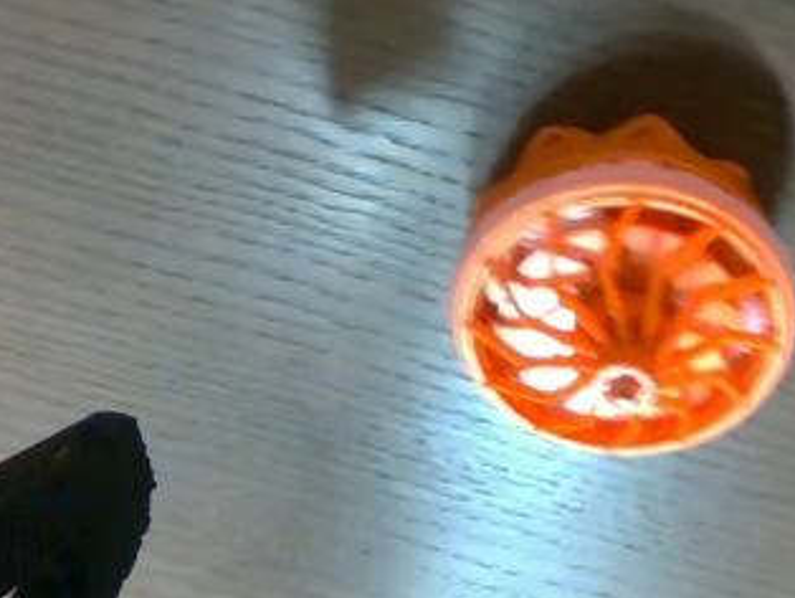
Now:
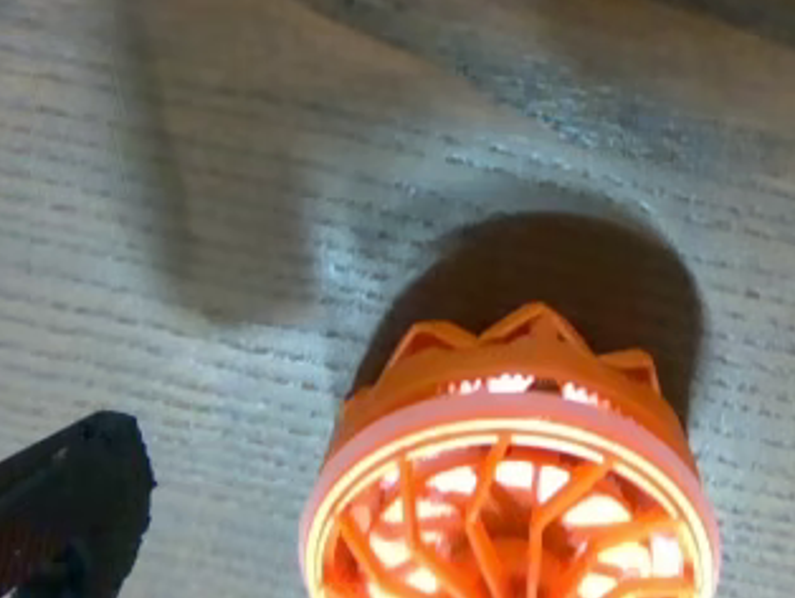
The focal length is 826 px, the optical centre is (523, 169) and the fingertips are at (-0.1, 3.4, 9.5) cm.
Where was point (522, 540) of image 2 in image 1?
[641, 293]
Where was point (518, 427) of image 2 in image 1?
[647, 192]
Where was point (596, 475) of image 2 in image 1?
[705, 240]
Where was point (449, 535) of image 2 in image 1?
[581, 287]
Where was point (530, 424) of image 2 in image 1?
[656, 190]
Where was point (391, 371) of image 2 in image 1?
[525, 160]
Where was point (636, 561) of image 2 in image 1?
[728, 319]
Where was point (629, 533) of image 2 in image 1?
[724, 295]
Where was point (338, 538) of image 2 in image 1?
[485, 283]
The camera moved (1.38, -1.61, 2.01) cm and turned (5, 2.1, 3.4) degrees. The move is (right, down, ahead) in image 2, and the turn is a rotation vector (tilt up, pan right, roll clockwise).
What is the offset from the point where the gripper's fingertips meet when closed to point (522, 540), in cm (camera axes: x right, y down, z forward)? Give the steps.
Match in image 1: (641, 293)
Lens distortion: small
Corrected for the turn = (641, 293) rotated by (-5, -2.1, -3.4) degrees = (621, 361)
Parallax in y = 361 - 540 = -179 px
Pixels from centre = 361 - 169 = 192 px
Depth = (focal length * move down - pixels from centre * move ahead) / parallax = (826 * (-1.61) - 192 * 2.01) / (-179) = (-1329.86 - 385.92) / (-179) = -1715.78 / (-179) = 9.6 cm
Right of the camera = (x - centre x) * depth / focal length = (522 - 523) * 9.6 / 826 = 0.0 cm
Down from the camera = (y - centre y) * depth / focal length = (540 - 169) * 9.6 / 826 = 4.3 cm
Offset = (right, down, depth) - fingertips = (0.0, 4.3, 9.6) - (-0.1, 3.4, 9.5) = (0.1, 0.9, 0.1) cm
Between the fingers? yes
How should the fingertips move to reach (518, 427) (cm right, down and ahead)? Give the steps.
Match in image 1: (647, 192)
Lens distortion: small
Corrected for the turn = (647, 192) rotated by (-5, -2.1, -3.4) degrees = (620, 258)
Parallax in y = 258 - 427 = -169 px
Pixels from centre = 258 - 169 = 89 px
Depth = (focal length * move down - pixels from centre * move ahead) / parallax = (826 * (-1.61) - 89 * 2.01) / (-169) = (-1329.86 - 178.89) / (-169) = -1508.75 / (-169) = 8.9 cm
Right of the camera = (x - centre x) * depth / focal length = (518 - 523) * 8.9 / 826 = -0.1 cm
Down from the camera = (y - centre y) * depth / focal length = (427 - 169) * 8.9 / 826 = 2.8 cm
Offset = (right, down, depth) - fingertips = (-0.1, 2.8, 8.9) - (-0.1, 3.4, 9.5) = (0.0, -0.6, -0.6) cm
Between the fingers? yes
